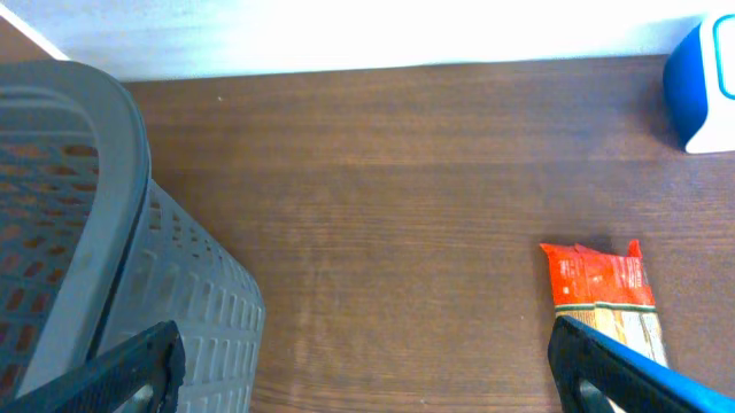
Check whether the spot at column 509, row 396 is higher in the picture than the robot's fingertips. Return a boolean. False.
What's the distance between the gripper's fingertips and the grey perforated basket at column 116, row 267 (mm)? Approx. 106 mm.
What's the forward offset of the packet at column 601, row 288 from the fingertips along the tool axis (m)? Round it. Approx. 0.21 m.
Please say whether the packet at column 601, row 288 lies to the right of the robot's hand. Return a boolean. True
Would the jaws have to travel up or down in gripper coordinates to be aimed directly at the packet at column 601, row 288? Down.
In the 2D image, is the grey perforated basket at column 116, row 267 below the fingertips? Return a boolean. False.
